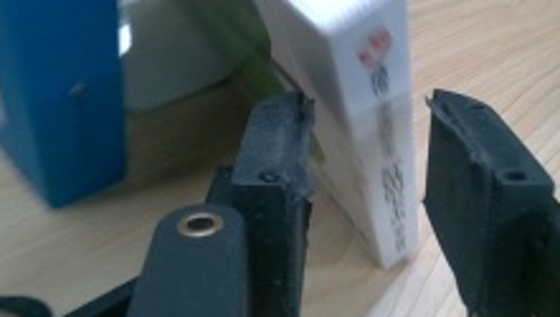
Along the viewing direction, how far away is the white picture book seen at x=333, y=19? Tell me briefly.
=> Around 0.10 m.
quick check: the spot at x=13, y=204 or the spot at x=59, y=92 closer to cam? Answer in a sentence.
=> The nearer one is the spot at x=59, y=92.
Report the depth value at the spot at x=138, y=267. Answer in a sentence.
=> I'd estimate 0.18 m.
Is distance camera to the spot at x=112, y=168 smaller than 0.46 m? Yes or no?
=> Yes.
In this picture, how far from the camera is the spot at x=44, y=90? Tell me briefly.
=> 0.15 m from the camera.
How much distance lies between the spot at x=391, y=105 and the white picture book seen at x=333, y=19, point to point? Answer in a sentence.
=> They're about 0.03 m apart.
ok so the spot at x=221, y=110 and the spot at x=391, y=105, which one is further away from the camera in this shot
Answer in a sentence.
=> It would be the spot at x=221, y=110.
